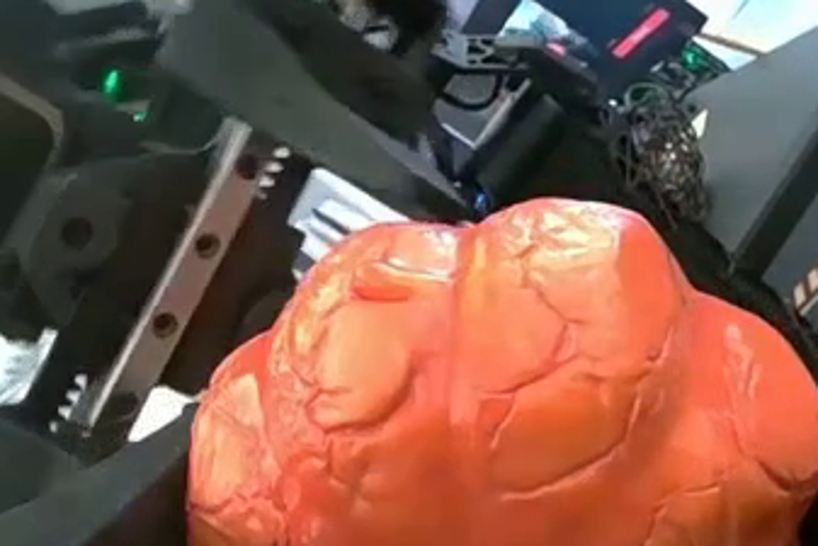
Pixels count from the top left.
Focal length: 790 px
* **the ribbed orange-red tomato at pixel (x=510, y=445) separation from fingertips:** 4 centimeters
